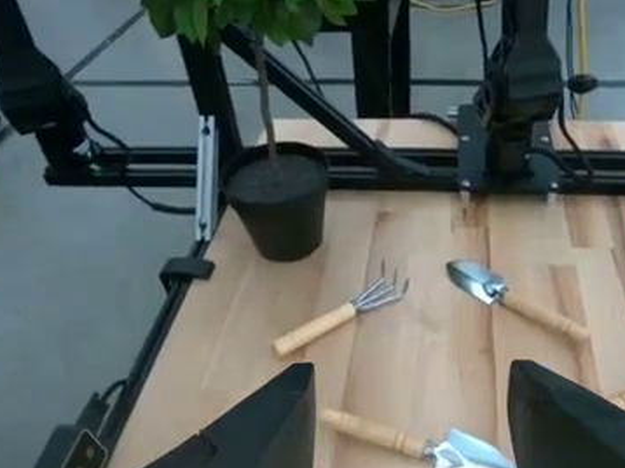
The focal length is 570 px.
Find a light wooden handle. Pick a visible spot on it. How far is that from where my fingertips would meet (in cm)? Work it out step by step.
Where the fingertips would meet: pixel (415, 384), depth ≈ 10.9 cm
Light wooden handle: pixel (302, 336), depth ≈ 55.8 cm
Forward = object depth − fingertip depth = 55.8 − 10.9 = 44.9 cm
Right of the fingertips ≈ -6.8 cm
Down from the fingertips ≈ 2.9 cm
Distance = √(forward² + right² + down²) = √(44.9² + (-6.8)² + 2.9²) = 45.5 cm
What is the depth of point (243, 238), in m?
0.70
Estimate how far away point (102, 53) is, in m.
3.34
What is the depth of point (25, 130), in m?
0.73
